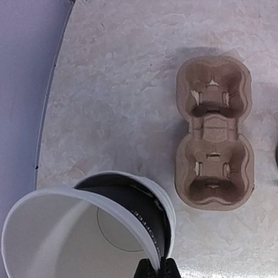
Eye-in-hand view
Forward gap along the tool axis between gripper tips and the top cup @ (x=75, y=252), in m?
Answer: Estimated 0.042 m.
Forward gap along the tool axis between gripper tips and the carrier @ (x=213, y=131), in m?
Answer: Estimated 0.212 m.
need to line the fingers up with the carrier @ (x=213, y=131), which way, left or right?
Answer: I'd say right.
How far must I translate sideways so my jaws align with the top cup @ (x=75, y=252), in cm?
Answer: Estimate: 5.8 cm left.
